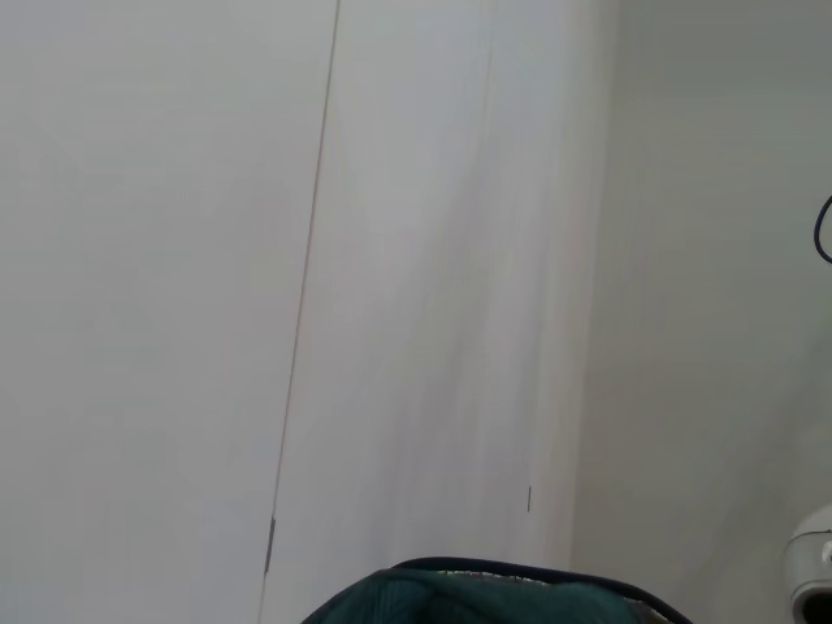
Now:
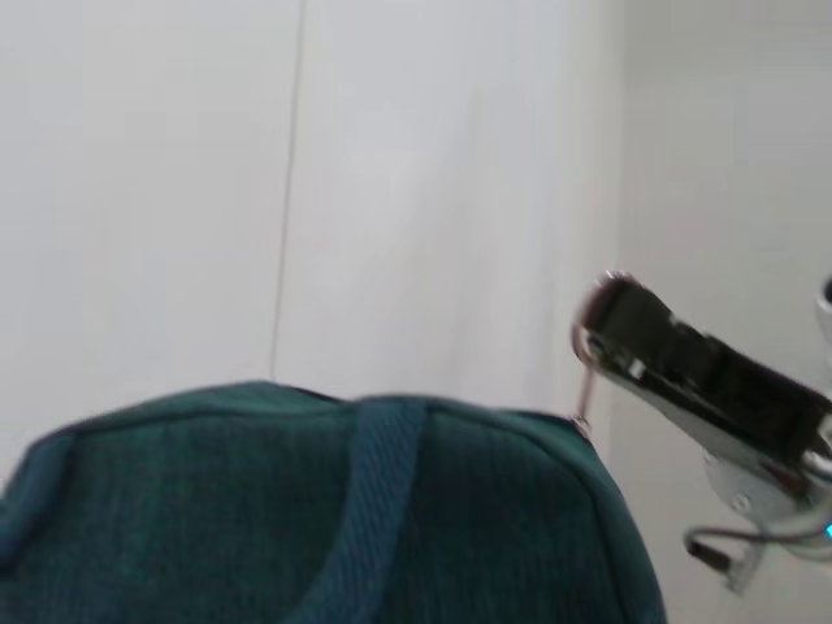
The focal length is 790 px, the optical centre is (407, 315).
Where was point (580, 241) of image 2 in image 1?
[567, 276]
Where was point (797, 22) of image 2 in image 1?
[786, 68]
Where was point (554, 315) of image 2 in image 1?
[542, 353]
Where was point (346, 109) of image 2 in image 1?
[370, 151]
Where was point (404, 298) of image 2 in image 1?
[413, 345]
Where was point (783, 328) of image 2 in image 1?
[760, 372]
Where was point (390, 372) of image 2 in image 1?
[397, 424]
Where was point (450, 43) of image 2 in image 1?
[466, 79]
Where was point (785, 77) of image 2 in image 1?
[772, 122]
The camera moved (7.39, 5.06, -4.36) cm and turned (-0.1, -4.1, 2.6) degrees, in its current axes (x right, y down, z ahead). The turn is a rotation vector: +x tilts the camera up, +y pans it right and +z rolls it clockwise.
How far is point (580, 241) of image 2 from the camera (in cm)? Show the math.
Same point in image 1: (567, 276)
Lens distortion: small
With the camera's turn undone = (567, 276) rotated by (0.1, 4.1, -2.6) degrees = (625, 265)
Disparity in x = 625 − 580 = 45 px
Pixels from centre = 625 − 407 = 218 px
Depth = (focal length × move right − pixels from centre × move ahead) / disparity = (790 × 7.39 − 218 × (-4.36)) / 45 = (5838.1 − (-950.48)) / 45 = 6788.58 / 45 = 150.9 cm
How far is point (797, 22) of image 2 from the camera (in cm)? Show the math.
Same point in image 1: (786, 68)
Lens distortion: small
With the camera's turn undone = (786, 68) rotated by (0.1, 4.1, -2.6) degrees = (846, 38)
Disparity in x = 846 − 797 = 49 px
Pixels from centre = 846 − 407 = 439 px
Depth = (focal length × move right − pixels from centre × move ahead) / disparity = (790 × 7.39 − 439 × (-4.36)) / 49 = (5838.1 − (-1914.04)) / 49 = 7752.14 / 49 = 158.2 cm
